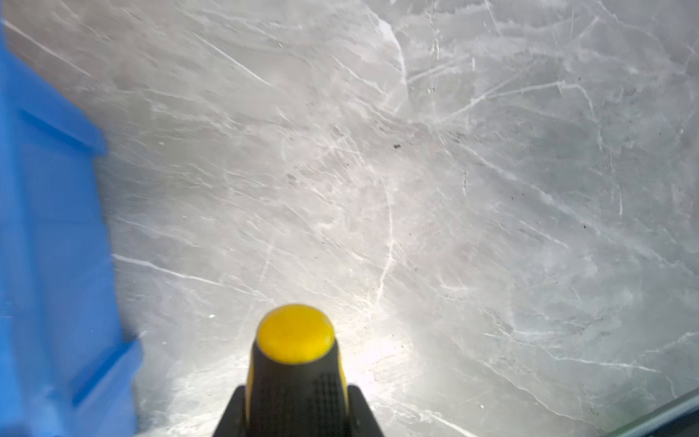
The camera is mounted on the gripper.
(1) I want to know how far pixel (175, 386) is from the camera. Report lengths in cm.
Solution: 22.3 cm
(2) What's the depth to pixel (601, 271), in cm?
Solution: 34.4 cm
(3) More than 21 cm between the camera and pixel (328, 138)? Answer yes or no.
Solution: yes
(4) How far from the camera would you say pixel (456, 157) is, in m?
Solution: 0.300 m
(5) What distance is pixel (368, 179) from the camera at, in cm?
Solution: 27.4 cm
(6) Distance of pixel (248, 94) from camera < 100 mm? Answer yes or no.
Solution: no
